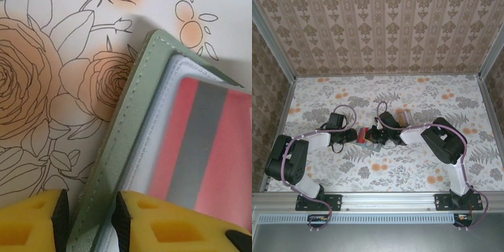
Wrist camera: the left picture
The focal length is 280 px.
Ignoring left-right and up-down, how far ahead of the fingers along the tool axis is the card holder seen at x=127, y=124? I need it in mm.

14 millimetres

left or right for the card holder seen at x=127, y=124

right

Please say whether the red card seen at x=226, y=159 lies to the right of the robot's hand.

yes

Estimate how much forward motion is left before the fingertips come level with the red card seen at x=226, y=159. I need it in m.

0.013 metres

